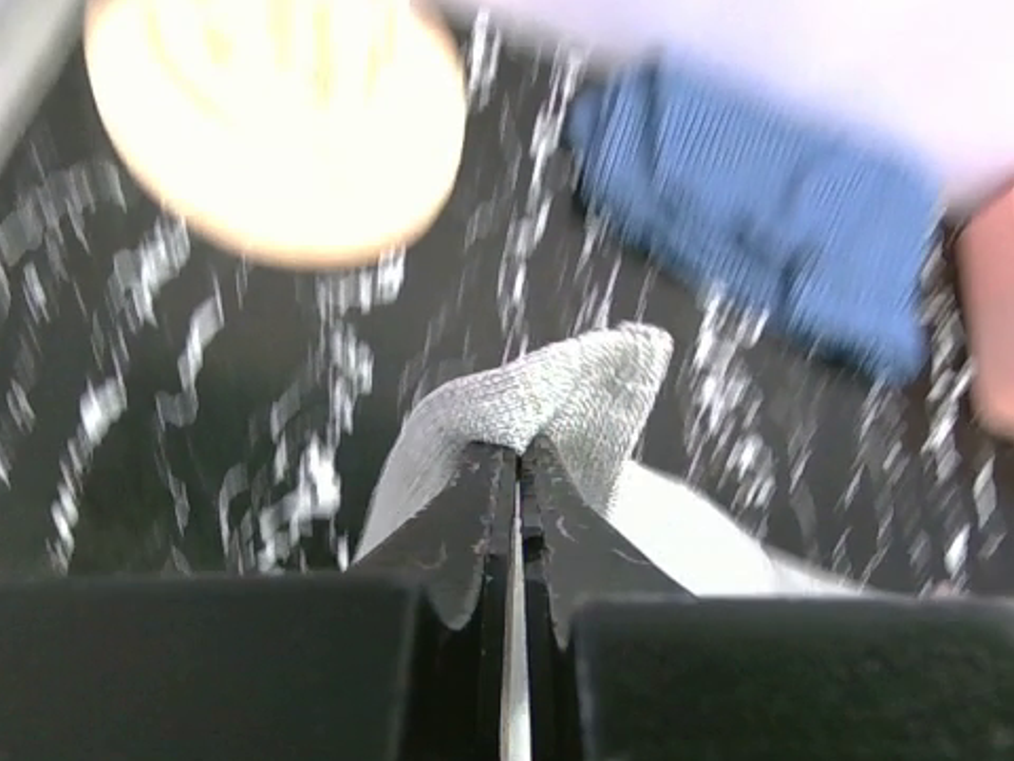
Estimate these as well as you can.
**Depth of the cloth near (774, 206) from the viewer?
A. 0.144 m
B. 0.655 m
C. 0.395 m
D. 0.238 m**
B

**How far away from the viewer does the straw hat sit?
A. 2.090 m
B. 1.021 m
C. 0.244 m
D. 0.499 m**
D

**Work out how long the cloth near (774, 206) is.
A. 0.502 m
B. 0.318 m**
B

